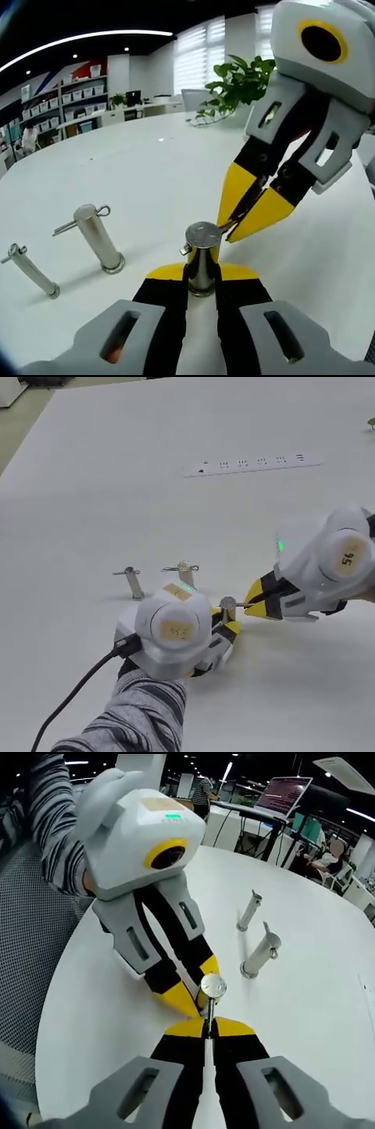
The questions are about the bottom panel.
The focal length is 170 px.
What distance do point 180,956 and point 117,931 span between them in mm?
62

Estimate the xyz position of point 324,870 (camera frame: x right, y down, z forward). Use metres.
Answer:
(1.804, -0.986, 1.479)

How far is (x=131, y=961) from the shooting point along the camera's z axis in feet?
0.376

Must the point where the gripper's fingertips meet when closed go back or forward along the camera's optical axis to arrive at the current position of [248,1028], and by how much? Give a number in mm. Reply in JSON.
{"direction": "back", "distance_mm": 39}

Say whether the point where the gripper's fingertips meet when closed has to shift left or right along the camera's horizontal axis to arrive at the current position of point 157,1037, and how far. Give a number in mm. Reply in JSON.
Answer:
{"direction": "left", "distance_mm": 46}

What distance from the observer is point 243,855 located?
0.485m

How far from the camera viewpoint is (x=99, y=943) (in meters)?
0.200

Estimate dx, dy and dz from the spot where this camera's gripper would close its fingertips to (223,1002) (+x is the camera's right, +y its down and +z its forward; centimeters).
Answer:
(2.6, 0.5, 4.9)

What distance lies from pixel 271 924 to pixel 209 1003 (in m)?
0.223

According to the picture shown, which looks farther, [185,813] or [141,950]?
[141,950]

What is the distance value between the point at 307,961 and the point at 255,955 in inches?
5.51

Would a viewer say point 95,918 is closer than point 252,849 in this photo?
Yes

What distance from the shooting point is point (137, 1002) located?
0.530ft

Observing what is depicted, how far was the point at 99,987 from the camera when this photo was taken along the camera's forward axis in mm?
163

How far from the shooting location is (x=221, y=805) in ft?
1.327

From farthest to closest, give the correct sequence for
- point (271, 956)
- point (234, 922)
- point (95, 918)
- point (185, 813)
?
point (234, 922) → point (95, 918) → point (271, 956) → point (185, 813)

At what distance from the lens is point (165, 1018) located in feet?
0.507

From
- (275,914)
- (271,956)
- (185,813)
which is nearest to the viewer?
(185,813)

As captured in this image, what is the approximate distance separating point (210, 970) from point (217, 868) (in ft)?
1.042

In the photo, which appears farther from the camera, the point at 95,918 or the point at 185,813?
the point at 95,918

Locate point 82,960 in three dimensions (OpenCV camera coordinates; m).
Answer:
(-0.135, 0.023, 0.181)

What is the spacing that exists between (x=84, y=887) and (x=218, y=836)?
198.3 centimetres

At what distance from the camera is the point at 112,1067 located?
0.113 metres

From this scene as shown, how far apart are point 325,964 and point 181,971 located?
269 mm

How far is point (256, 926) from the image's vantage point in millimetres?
261

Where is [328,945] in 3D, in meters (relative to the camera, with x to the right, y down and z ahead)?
(0.309, 0.008, 0.266)

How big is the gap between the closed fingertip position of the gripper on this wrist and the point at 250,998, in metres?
0.081
